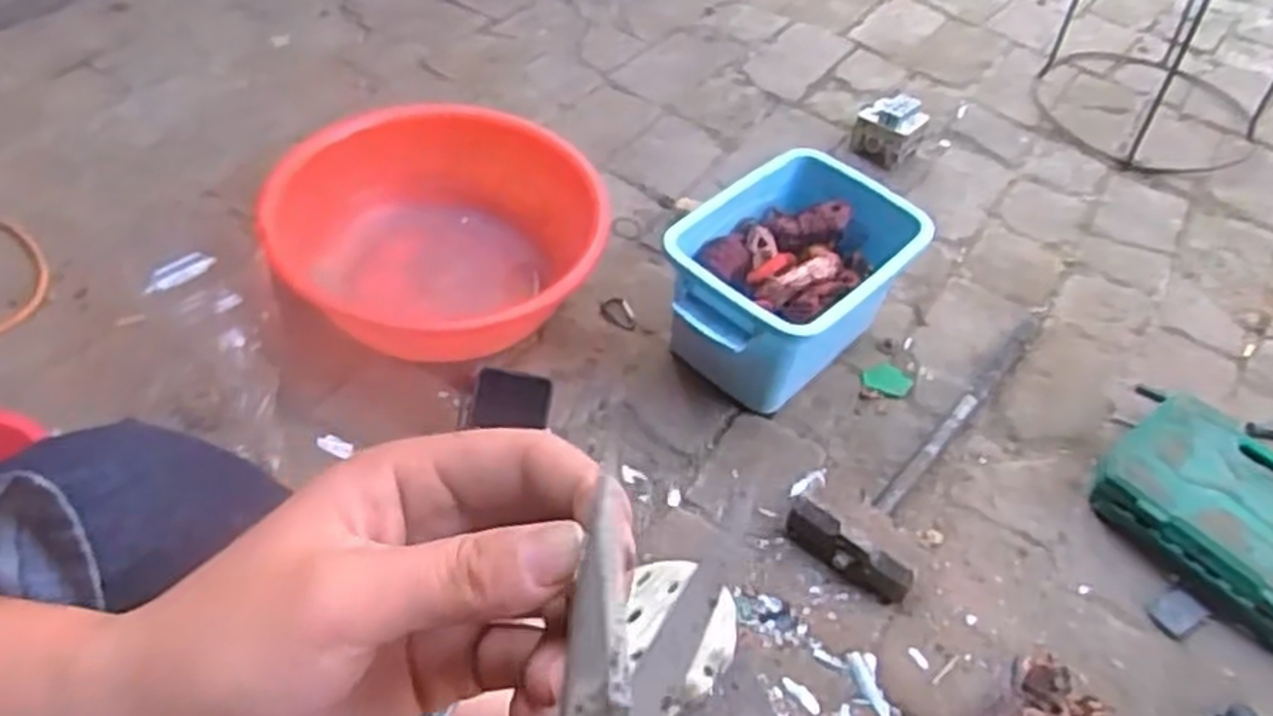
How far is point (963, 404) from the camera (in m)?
0.975
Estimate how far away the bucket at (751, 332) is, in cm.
99.7
